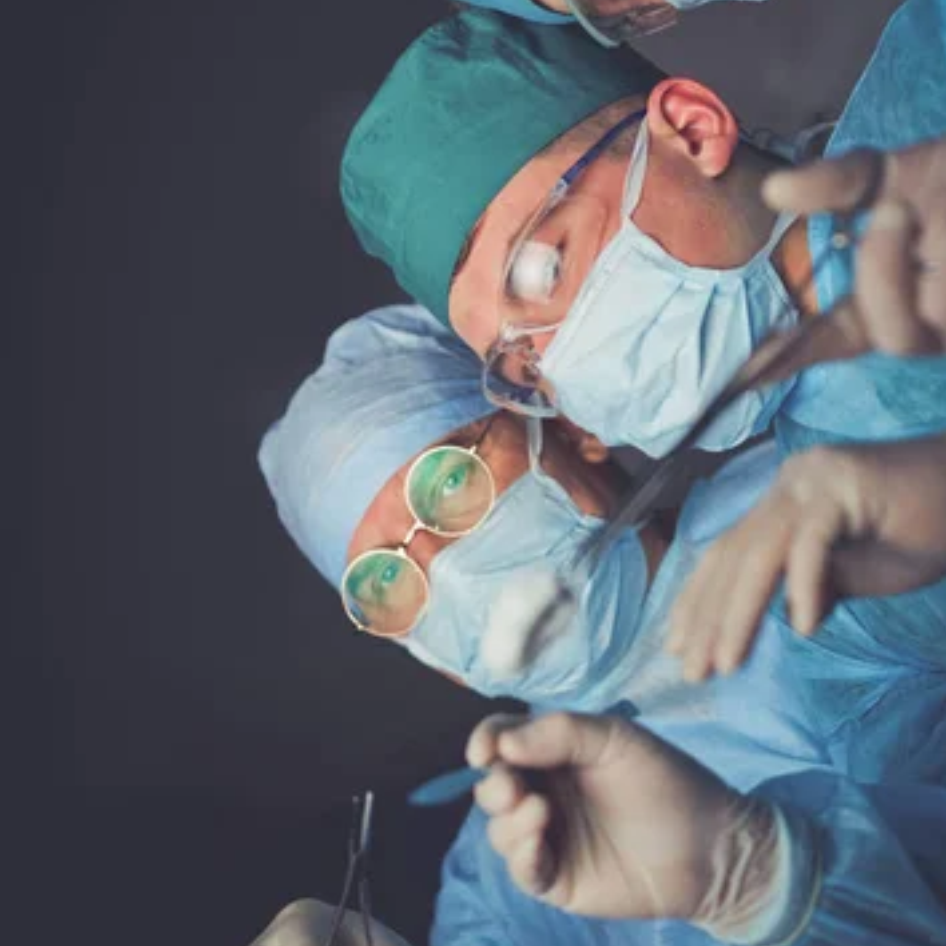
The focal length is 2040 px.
camera-to-surgical mask at 664,338 distance ... 3.9 feet
the white surgical glove at 634,829 depth from viewpoint ... 2.9 feet
the green surgical cap at 468,134 camera distance ... 4.1 feet
depth of point 73,714 ... 4.3 feet
depth to point 626,313 ... 3.9 feet
